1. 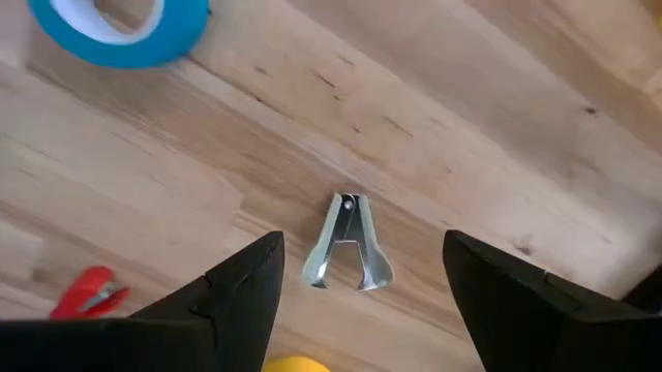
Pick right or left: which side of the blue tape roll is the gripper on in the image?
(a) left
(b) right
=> (b) right
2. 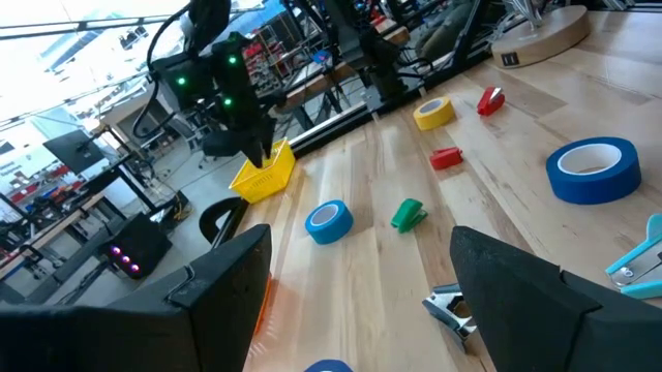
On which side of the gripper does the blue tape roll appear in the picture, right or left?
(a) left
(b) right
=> (b) right
